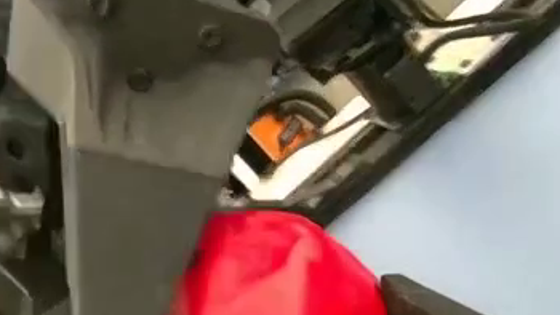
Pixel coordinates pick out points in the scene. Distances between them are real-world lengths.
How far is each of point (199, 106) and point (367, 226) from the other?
0.292m

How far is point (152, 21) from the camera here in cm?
9.8

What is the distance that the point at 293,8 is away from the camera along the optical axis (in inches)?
15.54

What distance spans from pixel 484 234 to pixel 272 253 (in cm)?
23.3

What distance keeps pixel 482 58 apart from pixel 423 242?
16.6 centimetres

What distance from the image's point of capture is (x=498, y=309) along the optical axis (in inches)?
9.93

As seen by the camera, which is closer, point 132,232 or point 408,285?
point 132,232

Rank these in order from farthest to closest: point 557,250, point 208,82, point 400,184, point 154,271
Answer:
point 400,184, point 557,250, point 208,82, point 154,271

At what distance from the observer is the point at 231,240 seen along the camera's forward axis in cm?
9.1

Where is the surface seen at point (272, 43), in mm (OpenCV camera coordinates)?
(-2, -23, 108)

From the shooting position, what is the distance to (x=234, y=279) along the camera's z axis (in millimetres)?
87

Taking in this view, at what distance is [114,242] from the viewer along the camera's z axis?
7.8cm

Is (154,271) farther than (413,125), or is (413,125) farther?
(413,125)

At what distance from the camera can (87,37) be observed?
9.2 centimetres

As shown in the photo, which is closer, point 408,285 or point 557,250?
point 408,285

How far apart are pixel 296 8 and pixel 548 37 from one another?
0.578 feet

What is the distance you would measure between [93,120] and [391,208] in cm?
30.7

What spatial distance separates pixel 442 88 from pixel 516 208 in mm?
149

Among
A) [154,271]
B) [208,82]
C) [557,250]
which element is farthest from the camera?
[557,250]

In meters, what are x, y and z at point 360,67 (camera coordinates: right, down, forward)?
(0.059, -0.067, 0.416)

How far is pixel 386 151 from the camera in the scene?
40.7 centimetres

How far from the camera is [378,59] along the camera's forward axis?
0.415 metres

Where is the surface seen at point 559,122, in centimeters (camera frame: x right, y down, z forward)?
(15.7, -1.9, 32.6)
